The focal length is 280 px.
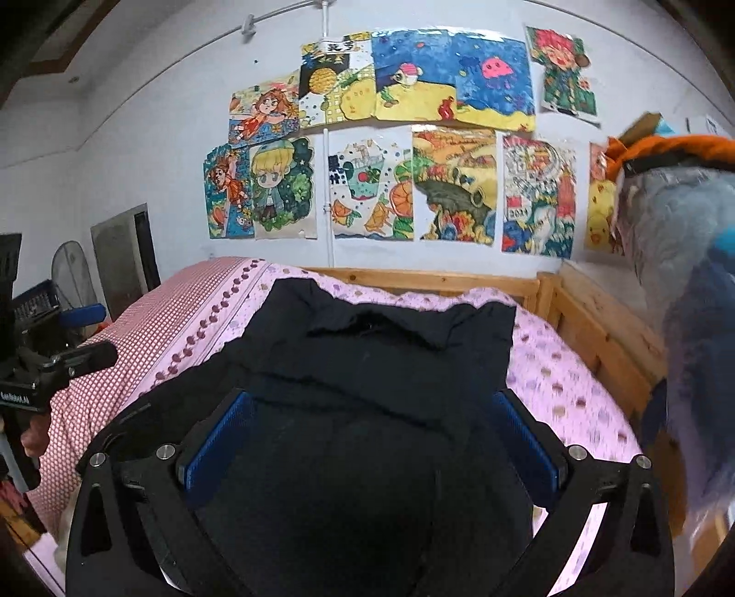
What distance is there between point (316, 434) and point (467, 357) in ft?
0.858

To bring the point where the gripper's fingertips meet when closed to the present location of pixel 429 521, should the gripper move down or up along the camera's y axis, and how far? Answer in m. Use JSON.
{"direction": "down", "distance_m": 0.143}

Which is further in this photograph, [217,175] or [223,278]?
[217,175]

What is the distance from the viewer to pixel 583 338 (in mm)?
532

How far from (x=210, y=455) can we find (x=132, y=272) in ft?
5.230

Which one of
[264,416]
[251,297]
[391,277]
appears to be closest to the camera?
[264,416]

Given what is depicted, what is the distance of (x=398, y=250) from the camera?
0.867m

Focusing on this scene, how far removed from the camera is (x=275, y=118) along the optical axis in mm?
757

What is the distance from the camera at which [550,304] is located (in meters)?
0.723

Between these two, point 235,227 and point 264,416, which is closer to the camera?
point 264,416

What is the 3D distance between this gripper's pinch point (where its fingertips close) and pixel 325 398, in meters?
0.228

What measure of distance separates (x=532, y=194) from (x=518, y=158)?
0.388 feet

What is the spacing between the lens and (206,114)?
2.578 feet

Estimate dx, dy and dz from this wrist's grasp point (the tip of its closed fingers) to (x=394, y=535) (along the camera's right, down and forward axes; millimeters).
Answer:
(19, 144, 45)

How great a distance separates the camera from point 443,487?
0.745 feet

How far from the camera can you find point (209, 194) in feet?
3.042

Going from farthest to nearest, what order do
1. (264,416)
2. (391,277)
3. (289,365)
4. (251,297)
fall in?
(391,277) > (251,297) > (289,365) > (264,416)

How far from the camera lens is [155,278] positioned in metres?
1.152

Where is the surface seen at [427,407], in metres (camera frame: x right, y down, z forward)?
(0.071, 0.116, 0.321)

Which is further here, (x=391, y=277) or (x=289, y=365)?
(x=391, y=277)

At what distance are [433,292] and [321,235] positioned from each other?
0.403m

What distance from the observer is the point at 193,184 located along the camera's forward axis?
0.925 metres

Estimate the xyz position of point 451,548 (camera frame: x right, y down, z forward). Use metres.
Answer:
(0.067, 0.193, 0.162)

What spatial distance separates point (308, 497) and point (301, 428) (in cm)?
10.3

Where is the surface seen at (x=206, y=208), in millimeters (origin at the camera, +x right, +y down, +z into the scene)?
(-652, -411, 955)

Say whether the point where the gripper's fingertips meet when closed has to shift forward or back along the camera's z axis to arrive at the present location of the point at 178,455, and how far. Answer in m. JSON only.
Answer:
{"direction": "back", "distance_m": 0.066}

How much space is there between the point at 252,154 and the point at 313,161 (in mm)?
243
